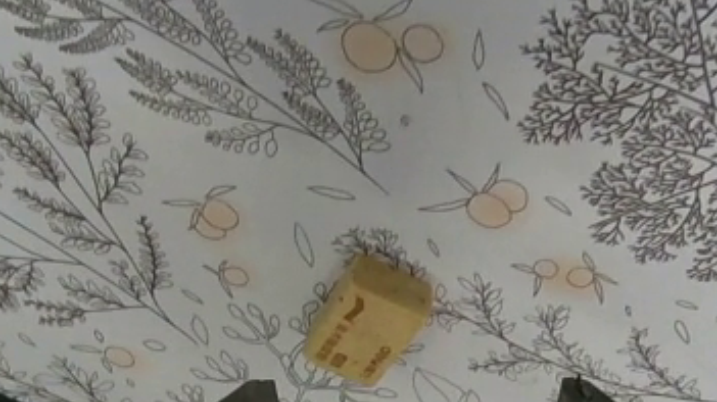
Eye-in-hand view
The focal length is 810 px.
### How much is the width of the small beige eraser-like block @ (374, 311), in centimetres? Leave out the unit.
2.3

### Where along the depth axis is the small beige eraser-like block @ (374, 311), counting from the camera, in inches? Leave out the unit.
7.8

